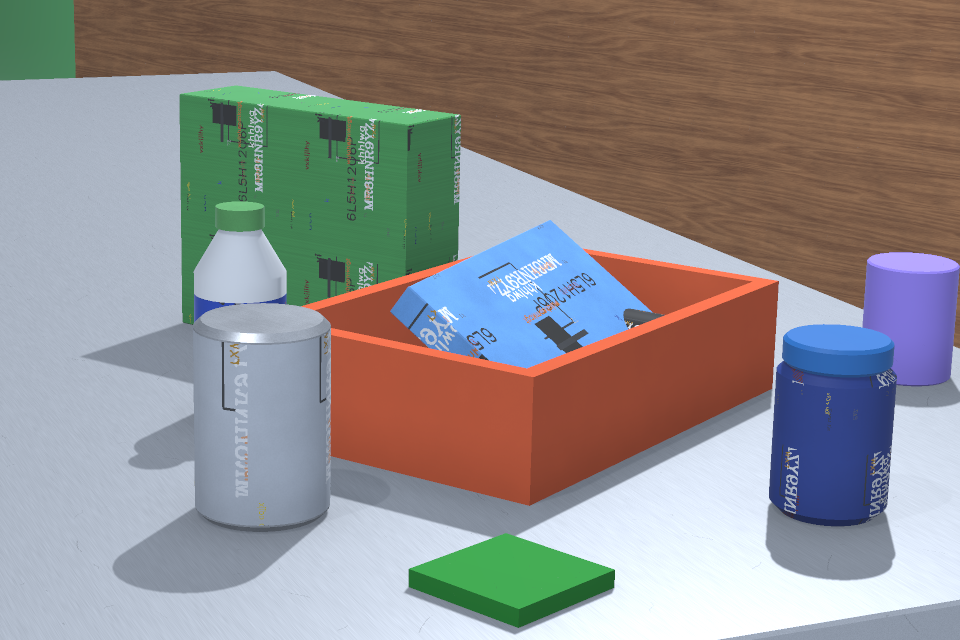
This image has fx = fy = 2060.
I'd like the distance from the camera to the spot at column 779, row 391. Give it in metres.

1.14 m

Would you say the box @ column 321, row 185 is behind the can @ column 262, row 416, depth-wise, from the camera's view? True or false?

true

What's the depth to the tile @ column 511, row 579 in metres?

1.02 m

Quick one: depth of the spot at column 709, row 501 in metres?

1.17 m

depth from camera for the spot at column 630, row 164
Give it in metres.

5.30 m

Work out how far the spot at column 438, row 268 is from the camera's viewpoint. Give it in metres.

1.39 m

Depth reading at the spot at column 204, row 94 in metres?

1.49 m

